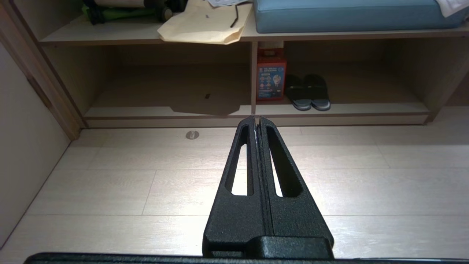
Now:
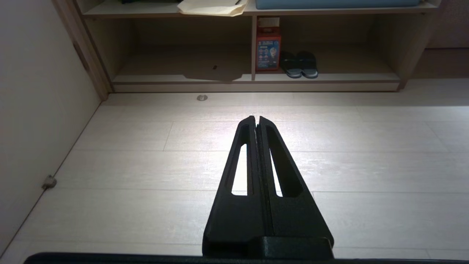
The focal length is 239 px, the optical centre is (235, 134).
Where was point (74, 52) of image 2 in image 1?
[29, 88]
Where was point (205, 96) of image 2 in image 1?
[196, 133]
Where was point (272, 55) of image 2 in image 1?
[276, 84]
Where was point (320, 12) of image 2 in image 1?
[336, 37]
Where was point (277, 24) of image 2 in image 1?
[281, 45]
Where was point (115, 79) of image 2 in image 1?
[88, 113]
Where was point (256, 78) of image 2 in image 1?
[257, 111]
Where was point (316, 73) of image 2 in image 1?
[329, 104]
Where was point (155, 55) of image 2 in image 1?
[139, 79]
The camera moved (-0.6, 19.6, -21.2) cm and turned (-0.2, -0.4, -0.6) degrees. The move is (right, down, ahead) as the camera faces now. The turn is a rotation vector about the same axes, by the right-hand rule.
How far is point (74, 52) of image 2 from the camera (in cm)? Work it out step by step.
In image 1: (29, 88)
Lens distortion: small
Corrected for the turn = (29, 88) rotated by (0.2, 0.4, 0.6) degrees = (32, 85)
Parallax in x = 32 - 74 = -42 px
Pixels from centre = 32 - 235 = -203 px
Depth = (focal length * move right - pixels from centre * move ahead) / parallax = (239 * (-0.6) - (-203) * (-21.2)) / (-42) = (-143.4 - 4303.6) / (-42) = -4447 / (-42) = 105.9 cm
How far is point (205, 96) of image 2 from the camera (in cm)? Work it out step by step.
In image 1: (196, 133)
Lens distortion: small
Corrected for the turn = (196, 133) rotated by (0.2, 0.4, 0.6) degrees = (198, 132)
Parallax in y = 132 - 96 = 36 px
Pixels from centre = 132 - 134 = -2 px
Depth = (focal length * move down - pixels from centre * move ahead) / parallax = (239 * 19.6 - (-2) * (-21.2)) / 36 = (4684.4 - 42.4) / 36 = 4642 / 36 = 128.9 cm
